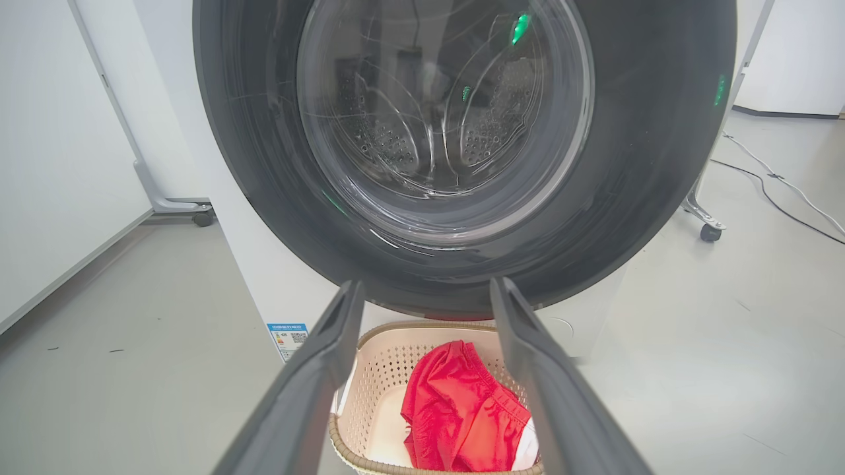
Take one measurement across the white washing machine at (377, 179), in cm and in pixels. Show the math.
Real size ≈ 51.6 cm
Edge pixels: (204, 179), (693, 179)
Size in pixels = 693 - 204 = 489 px
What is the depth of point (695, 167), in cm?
26.5
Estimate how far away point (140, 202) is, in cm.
93.8
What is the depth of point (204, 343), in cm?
64.3
